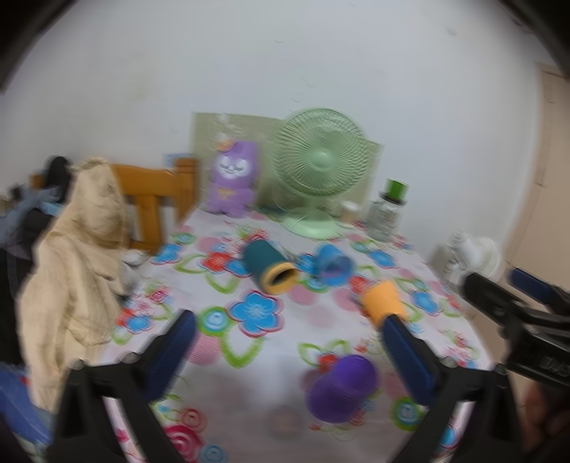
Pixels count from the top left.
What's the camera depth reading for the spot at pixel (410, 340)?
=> 0.079 m
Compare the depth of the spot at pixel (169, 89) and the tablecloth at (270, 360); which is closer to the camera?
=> The tablecloth at (270, 360)
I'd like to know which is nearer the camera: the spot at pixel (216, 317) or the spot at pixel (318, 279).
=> The spot at pixel (216, 317)
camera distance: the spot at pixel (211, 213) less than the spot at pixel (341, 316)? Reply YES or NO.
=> NO
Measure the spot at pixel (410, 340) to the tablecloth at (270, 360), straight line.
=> 0.232 m
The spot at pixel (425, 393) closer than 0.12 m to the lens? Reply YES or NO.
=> YES
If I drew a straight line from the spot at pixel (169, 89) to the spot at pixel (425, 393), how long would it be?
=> 0.794 m
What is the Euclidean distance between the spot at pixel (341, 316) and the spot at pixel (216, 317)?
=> 0.207 m
